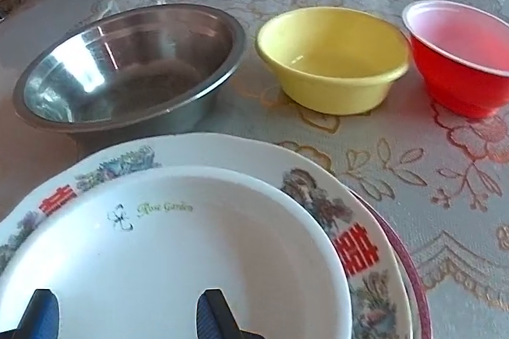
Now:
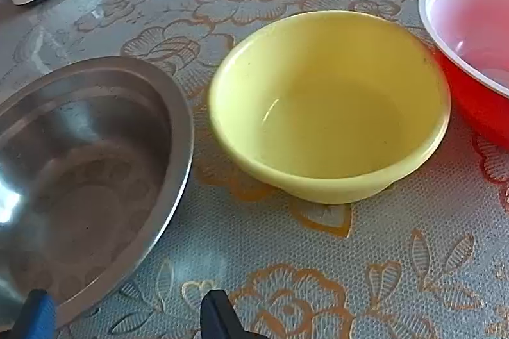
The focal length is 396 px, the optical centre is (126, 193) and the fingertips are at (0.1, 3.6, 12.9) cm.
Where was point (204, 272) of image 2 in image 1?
[234, 138]
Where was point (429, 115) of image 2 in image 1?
[397, 66]
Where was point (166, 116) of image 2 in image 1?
[231, 37]
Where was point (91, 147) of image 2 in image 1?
[165, 61]
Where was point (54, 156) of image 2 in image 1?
[137, 61]
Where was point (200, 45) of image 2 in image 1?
[250, 24]
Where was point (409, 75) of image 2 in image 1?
[389, 49]
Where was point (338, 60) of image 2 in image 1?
[345, 41]
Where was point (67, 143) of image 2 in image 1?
[150, 55]
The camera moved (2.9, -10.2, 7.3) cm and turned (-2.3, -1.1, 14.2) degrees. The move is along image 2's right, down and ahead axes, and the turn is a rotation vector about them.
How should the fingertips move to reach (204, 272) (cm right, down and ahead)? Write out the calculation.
In image 1: (234, 138)
Lens distortion: small
Corrected for the turn = (234, 138) rotated by (2.3, 1.1, -14.2) degrees = (224, 95)
Parallax in y = 95 - 272 = -177 px
Pixels from centre = 95 - 193 = -98 px
Depth = (focal length * move down - pixels from centre * move ahead) / parallax = (396 * (-10.2) - (-98) * 7.3) / (-177) = (-4039.2 - (-715.4)) / (-177) = -3323.8 / (-177) = 18.8 cm
Right of the camera = (x - centre x) * depth / focal length = (204 - 126) * 18.8 / 396 = 3.7 cm
Down from the camera = (y - centre y) * depth / focal length = (272 - 193) * 18.8 / 396 = 3.8 cm
From the fingertips = (right, down, depth) - fingertips = (3.7, 3.8, 18.8) - (0.1, 3.6, 12.9) = (3.6, 0.2, 5.9) cm
Would the fingertips close on that exact spot? no
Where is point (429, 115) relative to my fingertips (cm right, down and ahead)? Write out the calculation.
In image 1: (397, 66)
Lens distortion: too large to triangulate
Estimated depth ≈ 12.8 cm
Right of the camera ≈ 12.8 cm
Down from the camera ≈ -3.3 cm
From the fingertips = (right, down, depth) - fingertips = (12.8, -3.3, 12.8) - (0.1, 3.6, 12.9) = (12.7, -6.9, -0.1) cm
Would the fingertips close on that exact spot? no
